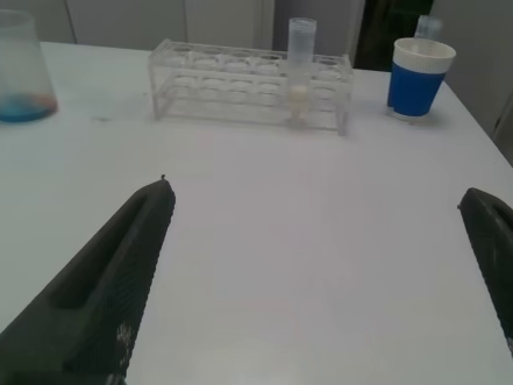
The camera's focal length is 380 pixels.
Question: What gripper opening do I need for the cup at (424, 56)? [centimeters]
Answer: It measures about 6.1 centimeters.

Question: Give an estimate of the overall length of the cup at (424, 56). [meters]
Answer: Roughly 0.098 meters at its longest.

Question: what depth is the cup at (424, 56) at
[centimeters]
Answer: Roughly 45.4 centimeters.

